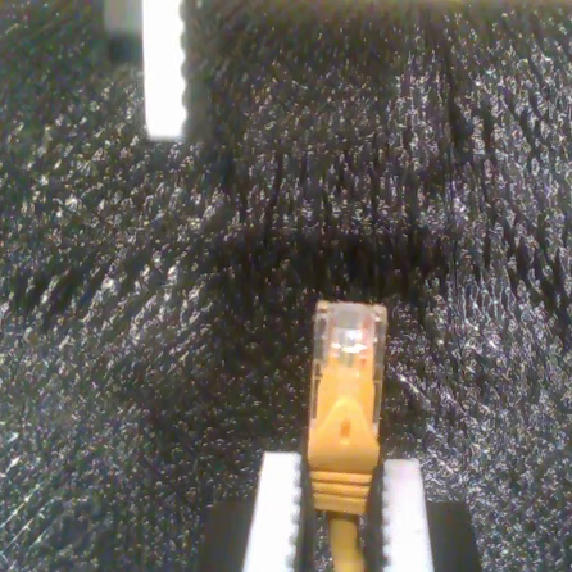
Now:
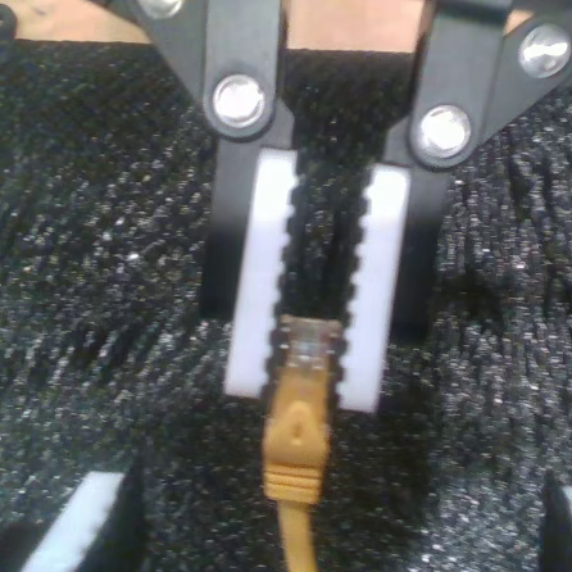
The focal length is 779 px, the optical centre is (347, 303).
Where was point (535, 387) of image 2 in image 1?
[476, 328]
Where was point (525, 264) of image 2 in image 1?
[465, 207]
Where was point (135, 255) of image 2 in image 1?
[74, 200]
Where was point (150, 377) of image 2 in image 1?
[93, 322]
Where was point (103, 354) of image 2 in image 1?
[44, 300]
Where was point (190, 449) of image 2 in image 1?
[135, 393]
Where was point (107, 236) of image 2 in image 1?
[44, 180]
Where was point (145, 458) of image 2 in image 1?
[91, 403]
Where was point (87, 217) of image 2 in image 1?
[24, 161]
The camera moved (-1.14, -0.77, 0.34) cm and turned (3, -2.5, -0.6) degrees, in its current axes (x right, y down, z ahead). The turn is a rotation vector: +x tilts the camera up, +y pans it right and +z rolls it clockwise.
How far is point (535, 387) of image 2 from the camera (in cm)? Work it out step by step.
Match in image 1: (476, 328)
Lens distortion: small
Corrected for the turn = (476, 328) rotated by (-3, 2.5, 0.6) degrees = (511, 371)
Disparity in x = 511 − 535 = -24 px
Pixels from centre = 511 − 347 = 164 px
Depth = (focal length × move right − pixels from centre × move ahead) ÷ disparity = (779 × (-1.14) − 164 × 0.34) ÷ (-24) = (-888.06 − 55.76) ÷ (-24) = -943.82 ÷ (-24) = 39.3 cm
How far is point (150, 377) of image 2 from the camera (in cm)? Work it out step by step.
Match in image 1: (93, 322)
Lens distortion: small
Corrected for the turn = (93, 322) rotated by (-3, 2.5, 0.6) degrees = (129, 360)
Disparity in x = 129 − 150 = -21 px
Pixels from centre = 129 − 347 = -218 px
Depth = (focal length × move right − pixels from centre × move ahead) ÷ disparity = (779 × (-1.14) − (-218) × 0.34) ÷ (-21) = (-888.06 − (-74.12)) ÷ (-21) = -813.94 ÷ (-21) = 38.8 cm
